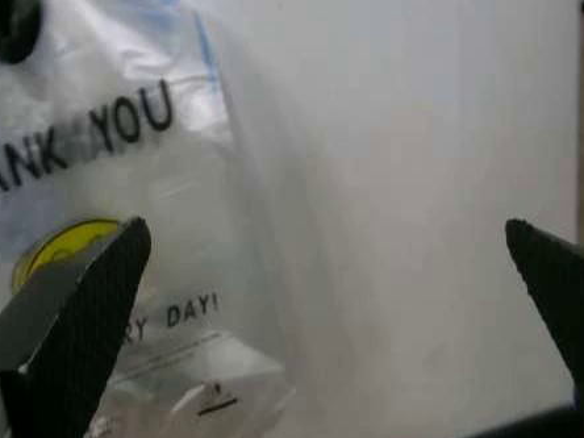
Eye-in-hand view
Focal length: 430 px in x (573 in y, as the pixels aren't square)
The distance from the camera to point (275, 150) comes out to 39 cm.
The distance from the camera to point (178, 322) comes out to 39 cm.
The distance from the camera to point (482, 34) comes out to 38 cm.
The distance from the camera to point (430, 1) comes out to 37 cm.
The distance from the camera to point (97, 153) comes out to 36 cm.
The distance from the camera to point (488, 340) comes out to 43 cm.
